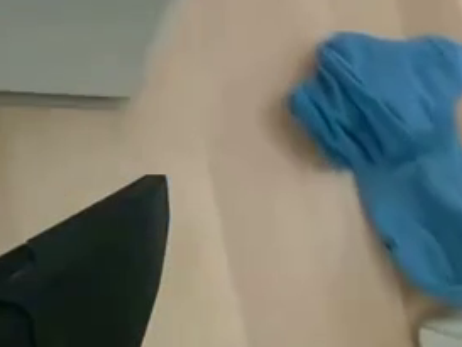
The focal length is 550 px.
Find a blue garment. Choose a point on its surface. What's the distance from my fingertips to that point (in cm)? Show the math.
Where the fingertips would meet: at (327, 209), depth ≈ 10.9 cm
Blue garment: at (373, 105), depth ≈ 30.9 cm
Forward = object depth - fingertip depth = 30.9 - 10.9 = 20.0 cm
Right of the fingertips ≈ 4.5 cm
Down from the fingertips ≈ -2.4 cm
Distance = sqrt(forward^2 + right^2 + down^2) = sqrt(20.0^2 + 4.5^2 + (-2.4)^2) = 20.6 cm
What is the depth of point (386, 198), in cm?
32.1
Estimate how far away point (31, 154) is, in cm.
26.6
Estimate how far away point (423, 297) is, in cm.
32.3
